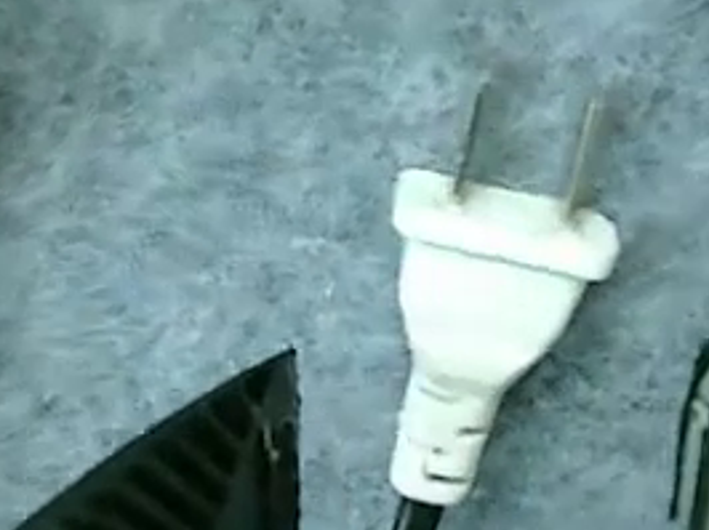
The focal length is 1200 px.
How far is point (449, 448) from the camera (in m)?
0.14
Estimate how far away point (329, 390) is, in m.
0.16
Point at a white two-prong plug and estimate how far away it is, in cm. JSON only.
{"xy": [502, 262], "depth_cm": 13.6}
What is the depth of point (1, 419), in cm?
16.1
